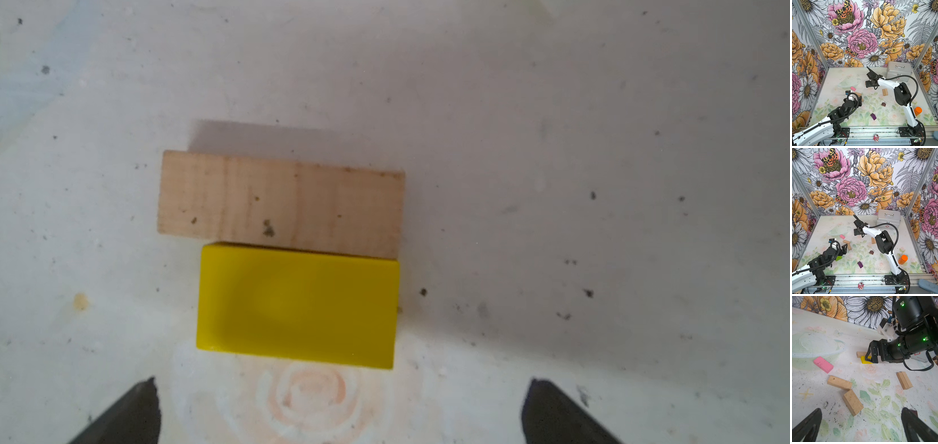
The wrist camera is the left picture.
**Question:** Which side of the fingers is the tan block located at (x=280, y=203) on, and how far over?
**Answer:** left: 0.7in

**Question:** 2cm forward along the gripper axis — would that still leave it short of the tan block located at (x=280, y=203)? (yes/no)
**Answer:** yes

